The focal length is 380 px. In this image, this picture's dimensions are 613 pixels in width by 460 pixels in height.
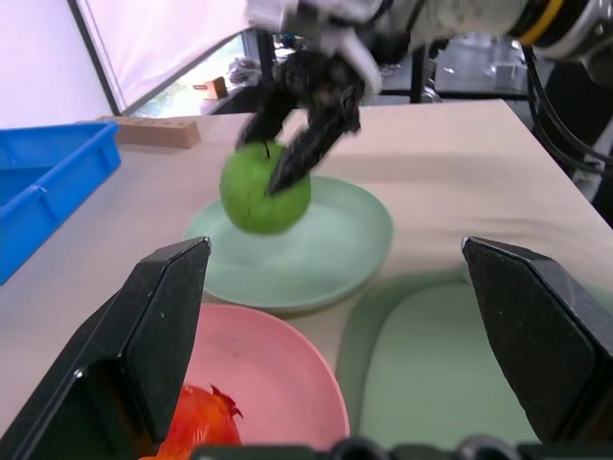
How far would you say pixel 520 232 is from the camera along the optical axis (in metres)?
0.343

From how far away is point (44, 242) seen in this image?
1.363ft

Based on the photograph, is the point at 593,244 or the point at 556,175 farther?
the point at 556,175

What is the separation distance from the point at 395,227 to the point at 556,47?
18.0cm

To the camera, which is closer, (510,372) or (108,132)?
(510,372)

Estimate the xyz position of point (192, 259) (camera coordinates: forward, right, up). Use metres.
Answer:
(0.087, -0.026, -0.006)

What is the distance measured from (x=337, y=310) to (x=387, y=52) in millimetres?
189

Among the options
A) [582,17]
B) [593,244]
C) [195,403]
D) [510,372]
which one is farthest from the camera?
[593,244]

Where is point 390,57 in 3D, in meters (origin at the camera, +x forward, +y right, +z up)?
(0.268, 0.060, 0.124)

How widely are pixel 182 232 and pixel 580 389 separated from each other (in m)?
0.386

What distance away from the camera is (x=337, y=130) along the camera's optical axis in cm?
25.9

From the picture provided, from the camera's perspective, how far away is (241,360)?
0.831 ft

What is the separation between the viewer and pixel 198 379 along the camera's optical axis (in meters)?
0.248

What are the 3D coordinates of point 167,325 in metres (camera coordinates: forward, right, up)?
(0.072, -0.027, -0.018)

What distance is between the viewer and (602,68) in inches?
11.11

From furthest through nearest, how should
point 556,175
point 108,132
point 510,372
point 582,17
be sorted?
point 108,132 > point 556,175 > point 582,17 > point 510,372

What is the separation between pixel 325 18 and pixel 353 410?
0.239 m

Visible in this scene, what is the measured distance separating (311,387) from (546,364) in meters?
0.179

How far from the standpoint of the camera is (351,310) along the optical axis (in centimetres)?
28.4

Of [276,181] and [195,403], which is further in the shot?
[276,181]

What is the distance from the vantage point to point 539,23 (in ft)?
0.834

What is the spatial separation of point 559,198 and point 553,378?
38.4cm

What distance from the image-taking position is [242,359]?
0.253 m
